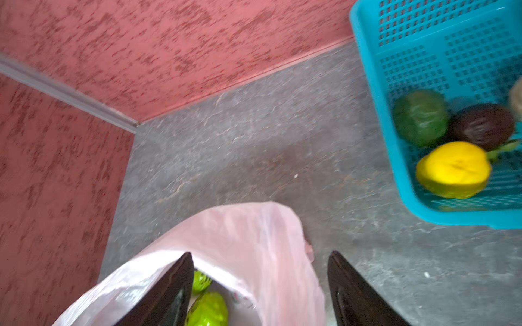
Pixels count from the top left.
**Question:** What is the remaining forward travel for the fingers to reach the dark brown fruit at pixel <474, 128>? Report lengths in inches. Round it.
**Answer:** ~6 inches

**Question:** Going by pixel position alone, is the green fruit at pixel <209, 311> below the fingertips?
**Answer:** yes

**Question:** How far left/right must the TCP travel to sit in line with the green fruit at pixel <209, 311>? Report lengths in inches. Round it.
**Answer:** 3 inches left

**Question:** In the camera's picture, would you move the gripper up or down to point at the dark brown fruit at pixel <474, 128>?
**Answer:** up

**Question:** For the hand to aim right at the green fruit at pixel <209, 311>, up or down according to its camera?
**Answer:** down

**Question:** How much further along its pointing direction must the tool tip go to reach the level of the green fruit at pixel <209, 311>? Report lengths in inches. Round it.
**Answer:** ~4 inches

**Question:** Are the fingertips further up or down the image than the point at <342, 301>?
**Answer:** up

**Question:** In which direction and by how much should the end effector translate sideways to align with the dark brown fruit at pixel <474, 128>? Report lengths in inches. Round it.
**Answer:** 11 inches right

